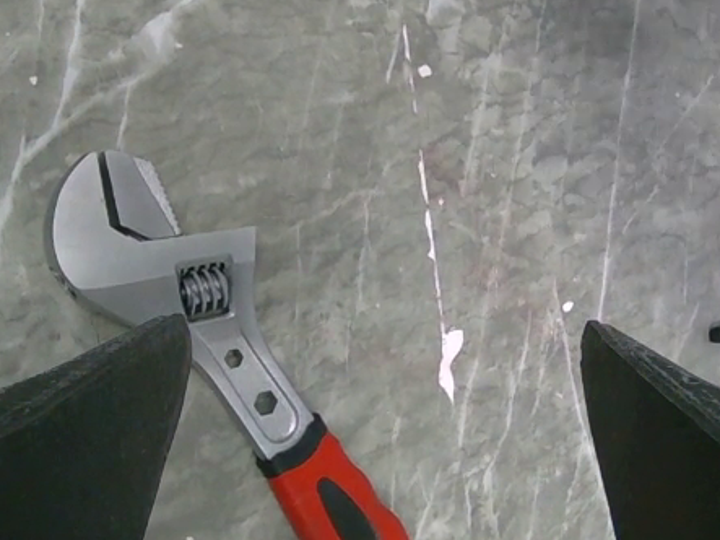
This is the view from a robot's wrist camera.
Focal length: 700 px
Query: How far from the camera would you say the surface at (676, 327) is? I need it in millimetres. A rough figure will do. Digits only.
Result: 413
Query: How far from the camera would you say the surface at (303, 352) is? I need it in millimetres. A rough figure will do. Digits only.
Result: 282
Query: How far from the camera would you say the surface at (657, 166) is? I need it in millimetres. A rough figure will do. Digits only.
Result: 413
